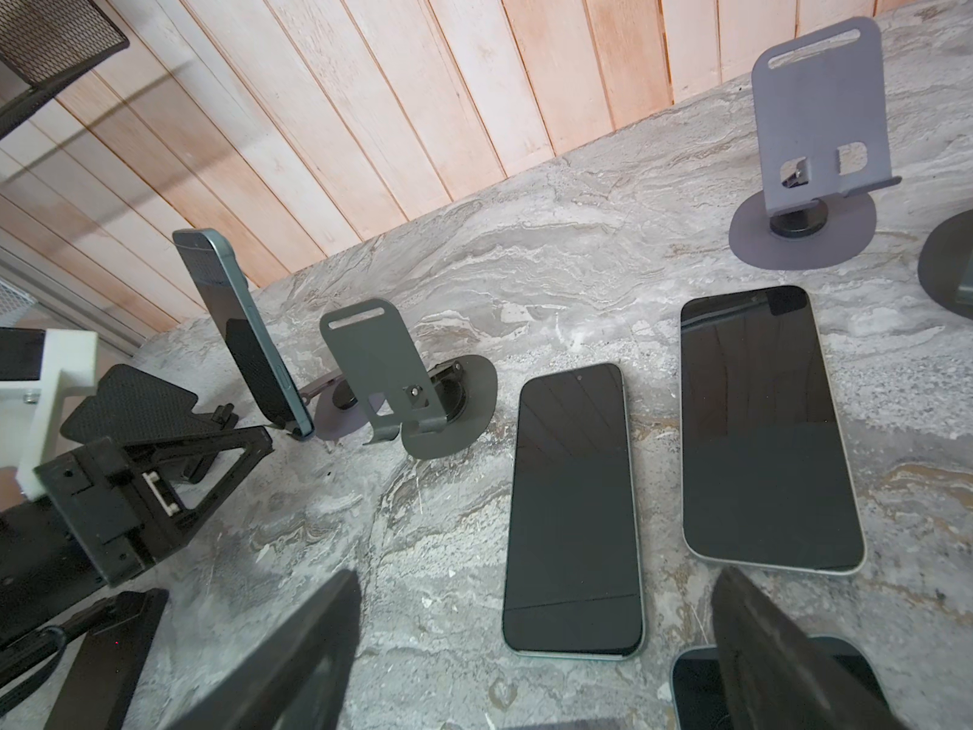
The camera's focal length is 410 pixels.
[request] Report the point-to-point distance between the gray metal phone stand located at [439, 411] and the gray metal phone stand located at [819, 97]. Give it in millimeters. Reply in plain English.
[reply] 268 mm or so.
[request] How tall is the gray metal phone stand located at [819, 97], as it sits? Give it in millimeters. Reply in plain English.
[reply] It's 96 mm tall.
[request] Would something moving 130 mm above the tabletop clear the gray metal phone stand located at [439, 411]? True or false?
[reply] True
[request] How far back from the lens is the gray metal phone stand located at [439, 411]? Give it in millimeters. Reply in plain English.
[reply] Roughly 256 mm.
